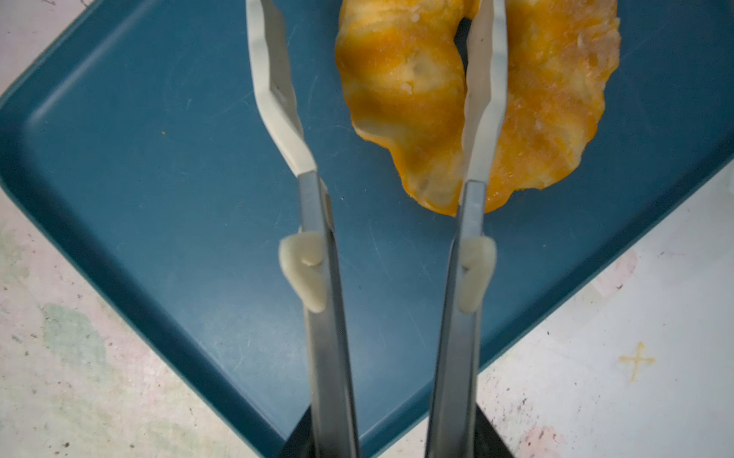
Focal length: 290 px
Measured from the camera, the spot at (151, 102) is 6.7 in away.
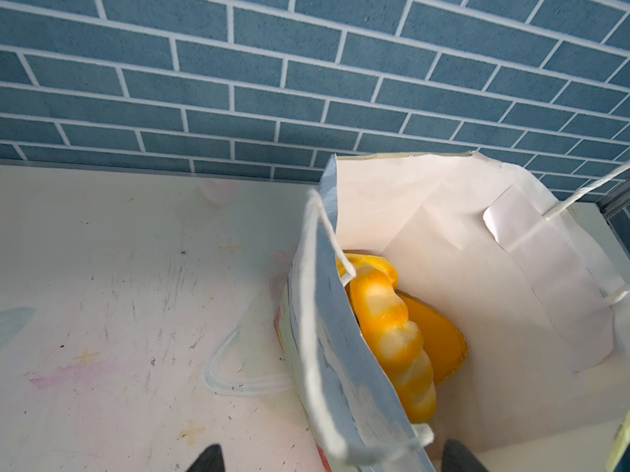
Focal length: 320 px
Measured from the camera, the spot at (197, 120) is 17.7 in away.
